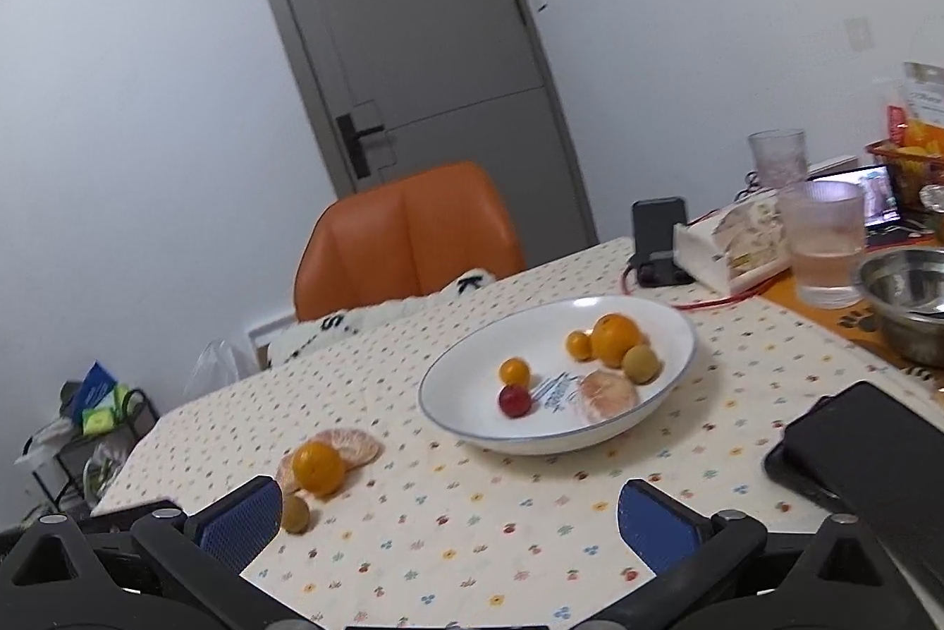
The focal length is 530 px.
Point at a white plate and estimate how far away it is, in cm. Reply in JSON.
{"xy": [461, 388], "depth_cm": 41.3}
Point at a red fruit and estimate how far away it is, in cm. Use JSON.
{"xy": [516, 401], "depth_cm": 37.0}
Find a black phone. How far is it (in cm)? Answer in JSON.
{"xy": [653, 216], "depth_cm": 53.7}
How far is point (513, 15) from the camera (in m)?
1.618
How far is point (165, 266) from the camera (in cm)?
171.5
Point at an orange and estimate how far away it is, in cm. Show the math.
Pixel: (316, 464)
Edges: (299, 448), (338, 488)
Span in pixels = √((338 − 299)² + (488 − 448)²) = 56 px
Actual span ≈ 4.0 cm
Distance from the camera = focal length × actual span / span in pixels = 530 × 4.0 / 56 = 37.9 cm
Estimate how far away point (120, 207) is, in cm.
160.7
